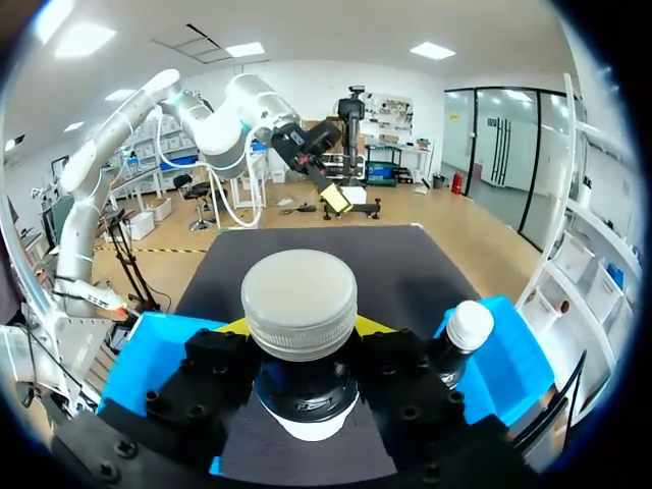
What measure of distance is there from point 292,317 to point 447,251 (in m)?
2.315

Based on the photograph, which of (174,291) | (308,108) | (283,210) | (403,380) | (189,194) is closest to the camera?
(403,380)

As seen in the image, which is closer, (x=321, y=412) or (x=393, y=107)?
(x=321, y=412)

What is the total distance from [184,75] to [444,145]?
19.190 feet

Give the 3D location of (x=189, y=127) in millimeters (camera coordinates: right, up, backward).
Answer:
(-327, 292, -443)

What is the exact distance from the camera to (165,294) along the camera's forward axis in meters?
1.352

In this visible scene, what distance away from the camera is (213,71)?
2.924 metres

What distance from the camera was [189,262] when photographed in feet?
5.687

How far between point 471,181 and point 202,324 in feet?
15.268

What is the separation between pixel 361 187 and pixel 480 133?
9.667ft

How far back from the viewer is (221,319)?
0.362 m

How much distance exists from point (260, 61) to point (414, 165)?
3883 millimetres

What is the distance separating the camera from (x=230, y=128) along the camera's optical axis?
14.74 inches

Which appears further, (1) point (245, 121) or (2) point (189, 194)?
(2) point (189, 194)

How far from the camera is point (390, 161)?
3957 millimetres

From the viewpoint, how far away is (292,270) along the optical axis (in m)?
0.086

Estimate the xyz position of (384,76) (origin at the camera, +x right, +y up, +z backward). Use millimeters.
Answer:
(1417, 3268, -3277)

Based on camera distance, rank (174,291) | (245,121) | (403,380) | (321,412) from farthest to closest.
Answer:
(174,291) → (245,121) → (321,412) → (403,380)

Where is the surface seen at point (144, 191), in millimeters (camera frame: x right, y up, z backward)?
(-3717, 1041, -3545)

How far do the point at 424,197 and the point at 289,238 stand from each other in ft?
10.989

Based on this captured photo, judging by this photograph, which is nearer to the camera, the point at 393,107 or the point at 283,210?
the point at 283,210

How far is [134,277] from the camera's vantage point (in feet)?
4.766

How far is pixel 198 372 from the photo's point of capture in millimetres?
61
